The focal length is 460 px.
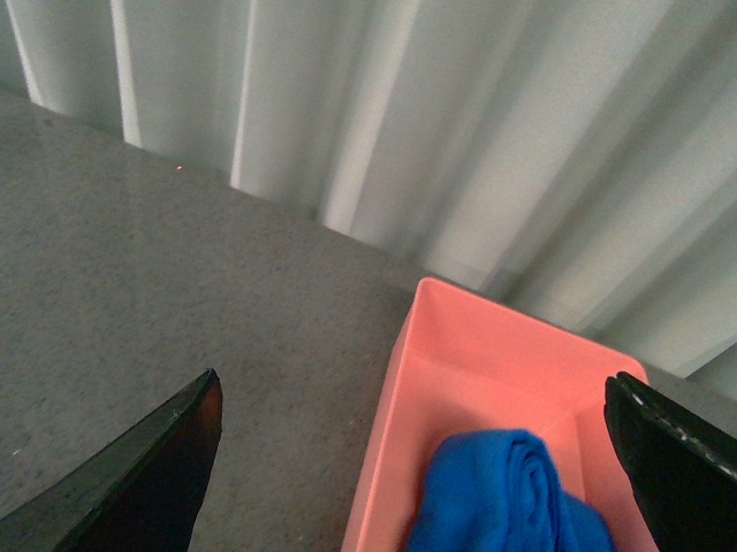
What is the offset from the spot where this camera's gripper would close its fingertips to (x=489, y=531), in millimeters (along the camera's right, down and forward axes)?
(77, 152, 217)

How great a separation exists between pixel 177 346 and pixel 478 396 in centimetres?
31.2

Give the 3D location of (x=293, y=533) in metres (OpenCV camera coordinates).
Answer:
(-0.059, 0.195, 0.353)

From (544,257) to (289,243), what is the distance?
34.1 centimetres

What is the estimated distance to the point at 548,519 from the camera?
1.130 feet

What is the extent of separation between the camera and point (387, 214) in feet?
1.983

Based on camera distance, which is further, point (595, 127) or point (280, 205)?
point (280, 205)

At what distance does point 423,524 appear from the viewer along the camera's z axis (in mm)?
358

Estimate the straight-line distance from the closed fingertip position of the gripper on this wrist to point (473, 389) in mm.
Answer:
423

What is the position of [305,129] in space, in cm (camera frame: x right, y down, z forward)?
(-7.9, -19.2, 57.7)

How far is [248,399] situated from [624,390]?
1.230 ft

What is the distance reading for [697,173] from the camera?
0.448 meters

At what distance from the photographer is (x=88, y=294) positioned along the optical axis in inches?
17.64

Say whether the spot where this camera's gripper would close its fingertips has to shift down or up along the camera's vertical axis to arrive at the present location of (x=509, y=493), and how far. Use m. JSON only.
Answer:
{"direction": "down", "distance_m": 0.130}

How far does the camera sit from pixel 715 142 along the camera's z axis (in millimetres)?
429

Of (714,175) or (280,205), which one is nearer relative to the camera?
(714,175)

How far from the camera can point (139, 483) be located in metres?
0.071

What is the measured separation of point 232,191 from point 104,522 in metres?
0.599

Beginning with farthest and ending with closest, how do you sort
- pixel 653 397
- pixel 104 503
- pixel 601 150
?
pixel 601 150, pixel 653 397, pixel 104 503

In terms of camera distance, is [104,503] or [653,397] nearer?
[104,503]

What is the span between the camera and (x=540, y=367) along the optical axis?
488mm

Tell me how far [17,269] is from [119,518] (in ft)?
1.612

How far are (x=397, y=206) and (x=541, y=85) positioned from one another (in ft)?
0.723

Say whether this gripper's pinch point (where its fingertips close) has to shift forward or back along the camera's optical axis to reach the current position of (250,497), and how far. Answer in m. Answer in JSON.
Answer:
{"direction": "forward", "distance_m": 0.262}

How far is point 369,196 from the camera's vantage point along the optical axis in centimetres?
57.8

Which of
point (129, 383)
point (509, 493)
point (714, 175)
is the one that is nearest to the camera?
point (509, 493)

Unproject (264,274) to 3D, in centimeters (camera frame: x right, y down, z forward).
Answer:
(-12.1, -0.9, 53.3)
